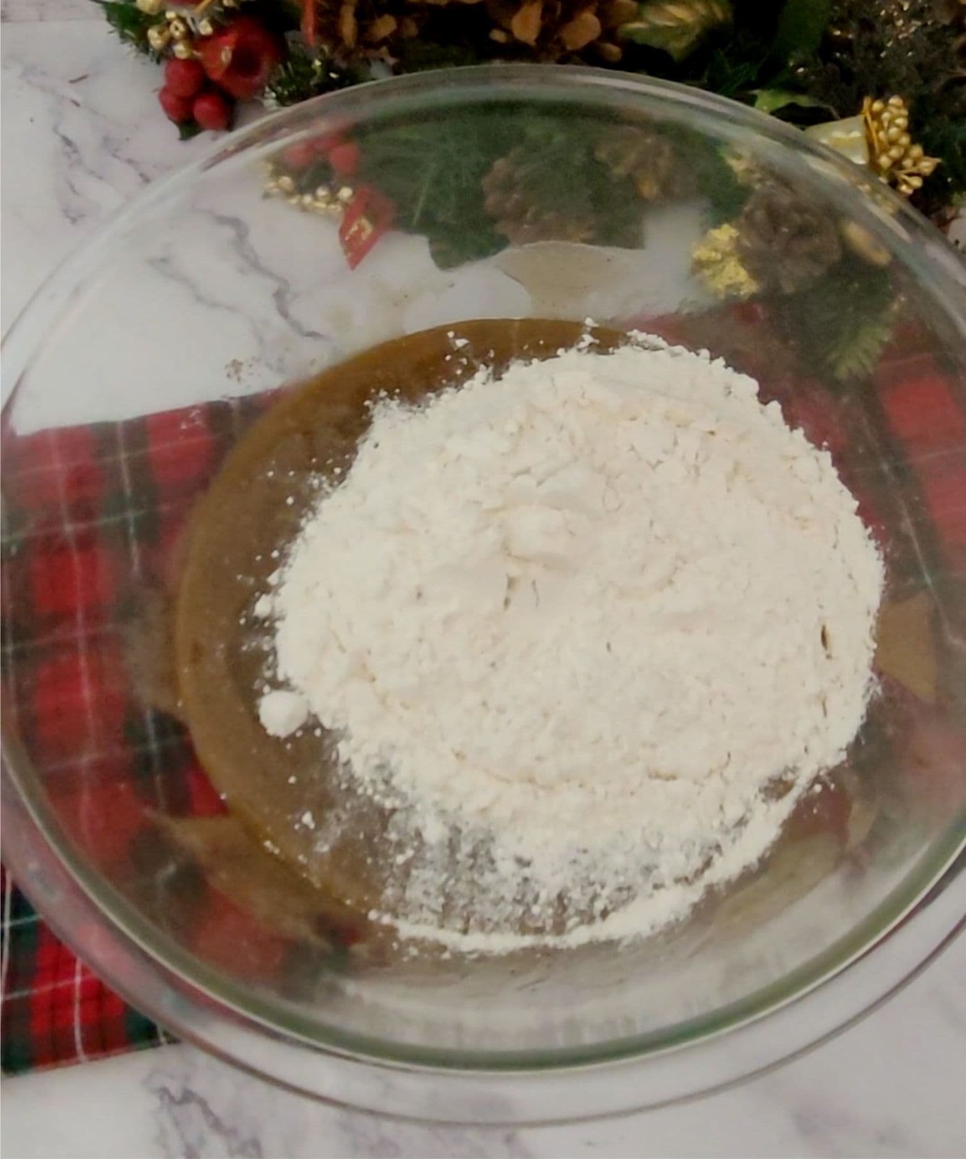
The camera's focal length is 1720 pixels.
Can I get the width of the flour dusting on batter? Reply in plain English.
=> 16.7cm or so.
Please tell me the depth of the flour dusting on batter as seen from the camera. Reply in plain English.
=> It's roughly 43.8cm from the lens.
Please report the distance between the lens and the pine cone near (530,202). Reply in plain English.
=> It's 49.2cm away.
